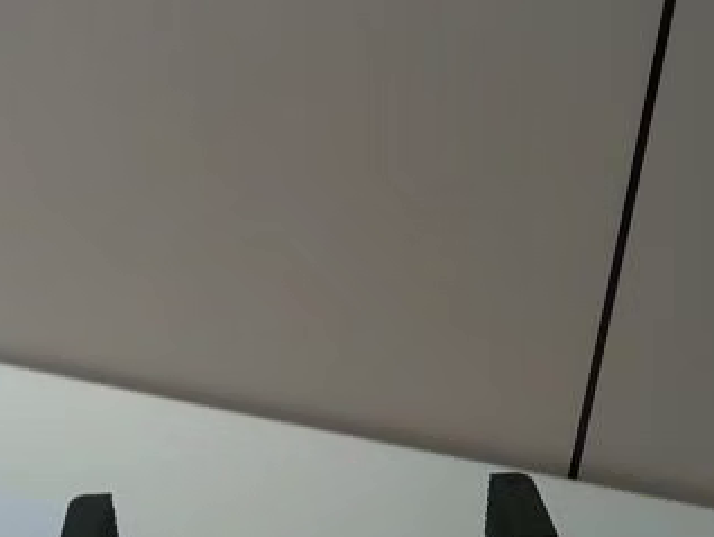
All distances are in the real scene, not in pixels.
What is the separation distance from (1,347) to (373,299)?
240mm

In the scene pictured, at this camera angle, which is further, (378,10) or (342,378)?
(342,378)

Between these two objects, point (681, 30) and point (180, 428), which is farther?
point (180, 428)

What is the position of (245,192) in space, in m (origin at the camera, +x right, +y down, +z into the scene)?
(-0.059, -0.040, 0.462)

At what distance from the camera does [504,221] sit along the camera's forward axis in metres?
0.441

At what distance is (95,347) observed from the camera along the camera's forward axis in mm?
518

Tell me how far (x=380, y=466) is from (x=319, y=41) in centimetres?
22.2

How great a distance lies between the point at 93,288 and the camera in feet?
1.651

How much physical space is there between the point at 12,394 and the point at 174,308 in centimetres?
11.0

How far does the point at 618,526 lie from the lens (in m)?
0.444

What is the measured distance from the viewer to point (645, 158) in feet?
1.367

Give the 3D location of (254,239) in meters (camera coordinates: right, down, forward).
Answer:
(-0.055, -0.016, 0.471)

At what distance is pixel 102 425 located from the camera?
483 mm

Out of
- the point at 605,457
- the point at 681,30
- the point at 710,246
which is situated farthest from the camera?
the point at 605,457

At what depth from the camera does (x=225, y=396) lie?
512mm

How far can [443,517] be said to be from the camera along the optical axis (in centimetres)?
44.1

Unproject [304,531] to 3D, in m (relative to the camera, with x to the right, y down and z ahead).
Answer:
(-0.026, 0.128, 0.426)

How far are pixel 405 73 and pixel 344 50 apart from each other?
0.101 ft

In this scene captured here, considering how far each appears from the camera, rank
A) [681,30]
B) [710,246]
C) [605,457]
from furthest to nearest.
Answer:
[605,457]
[710,246]
[681,30]

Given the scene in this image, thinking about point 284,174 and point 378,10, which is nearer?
point 378,10

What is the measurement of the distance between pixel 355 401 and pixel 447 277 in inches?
3.63

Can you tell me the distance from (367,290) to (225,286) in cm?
7.9

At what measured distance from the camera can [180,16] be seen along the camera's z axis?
17.08 inches
